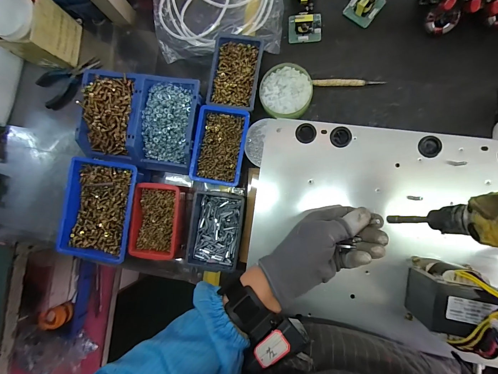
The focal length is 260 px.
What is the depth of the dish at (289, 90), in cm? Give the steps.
Edge pixels: (285, 63), (285, 118)
Physical size across the view ≈ 11.0 cm
Size in pixels = 118 − 63 = 55 px
Depth = focal length × physical size ÷ size in pixels = 260 × 11.0 ÷ 55 = 52.0 cm
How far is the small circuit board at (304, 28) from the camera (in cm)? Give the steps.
Edge pixels: (288, 29), (321, 29)
Physical size across the view ≈ 6.7 cm
Size in pixels = 321 − 288 = 33 px
Depth = focal length × physical size ÷ size in pixels = 260 × 6.7 ÷ 33 = 52.8 cm
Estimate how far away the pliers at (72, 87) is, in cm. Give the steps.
Edge pixels: (38, 85), (99, 59)
Physical size across the view ≈ 15.6 cm
Size in pixels = √((99 − 38)² + (85 − 59)²) = 66 px
Depth = focal length × physical size ÷ size in pixels = 260 × 15.6 ÷ 66 = 61.5 cm
